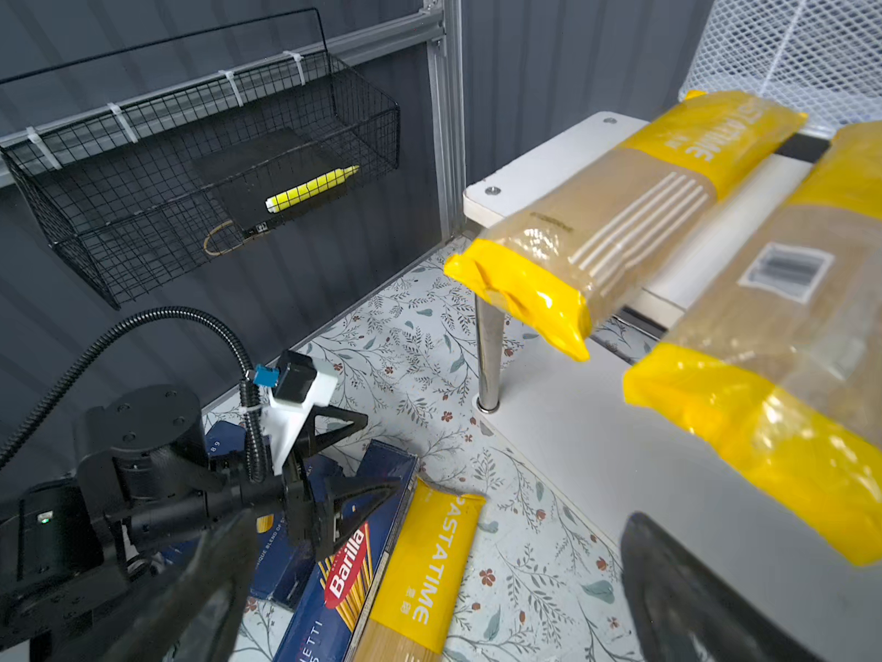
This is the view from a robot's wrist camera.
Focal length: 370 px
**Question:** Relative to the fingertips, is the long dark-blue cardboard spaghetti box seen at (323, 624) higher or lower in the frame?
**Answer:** Lower.

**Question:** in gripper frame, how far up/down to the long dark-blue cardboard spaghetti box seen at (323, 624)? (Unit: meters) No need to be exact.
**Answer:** 0.33 m down.

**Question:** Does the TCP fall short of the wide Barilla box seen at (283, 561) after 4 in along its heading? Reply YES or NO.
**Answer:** YES.

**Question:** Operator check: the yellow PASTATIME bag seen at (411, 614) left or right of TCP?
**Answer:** Left.

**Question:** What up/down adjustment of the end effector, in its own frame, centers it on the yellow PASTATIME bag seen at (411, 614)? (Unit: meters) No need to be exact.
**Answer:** 0.33 m down.

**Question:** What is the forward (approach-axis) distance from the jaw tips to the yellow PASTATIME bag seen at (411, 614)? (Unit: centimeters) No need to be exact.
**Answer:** 15 cm.

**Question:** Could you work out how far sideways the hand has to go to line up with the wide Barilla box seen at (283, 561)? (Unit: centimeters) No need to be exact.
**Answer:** 16 cm to the left.

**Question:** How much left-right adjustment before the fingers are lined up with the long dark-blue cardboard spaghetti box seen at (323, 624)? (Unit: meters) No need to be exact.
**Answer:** 0.11 m to the left.

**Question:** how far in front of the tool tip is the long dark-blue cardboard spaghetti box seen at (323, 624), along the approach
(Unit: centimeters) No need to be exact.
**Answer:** 14 cm.

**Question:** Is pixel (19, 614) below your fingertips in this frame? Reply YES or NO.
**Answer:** YES.

